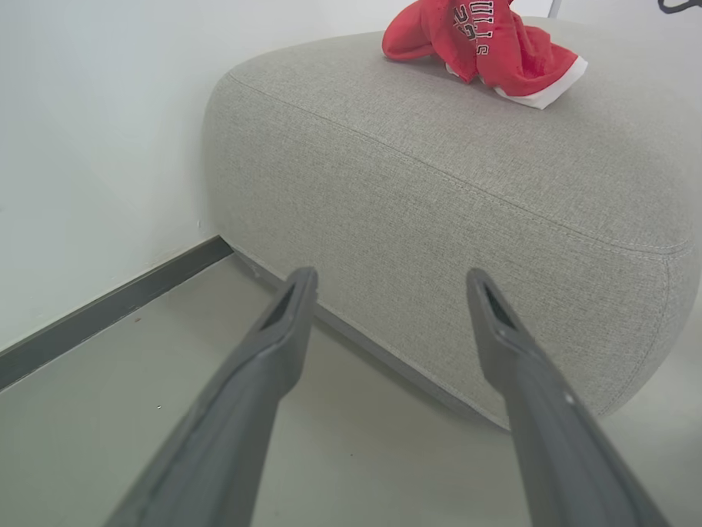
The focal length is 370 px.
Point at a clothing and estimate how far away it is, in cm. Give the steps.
Pixel: (459, 25)
Edges: (416, 1), (583, 59)
Apparent size = sqrt((583 - 416)**2 + (59 - 1)**2) = 177 px
True size ~ 18.3 cm
Distance = focal length * true size / apparent size = 370 * 18.3 / 177 = 38.3 cm
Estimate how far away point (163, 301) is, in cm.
55.1
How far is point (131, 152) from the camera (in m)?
0.432
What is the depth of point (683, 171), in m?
0.350
